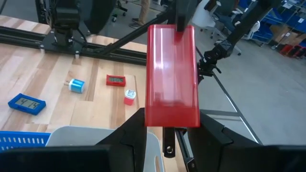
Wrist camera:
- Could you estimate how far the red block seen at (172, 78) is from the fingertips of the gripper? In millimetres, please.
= 42
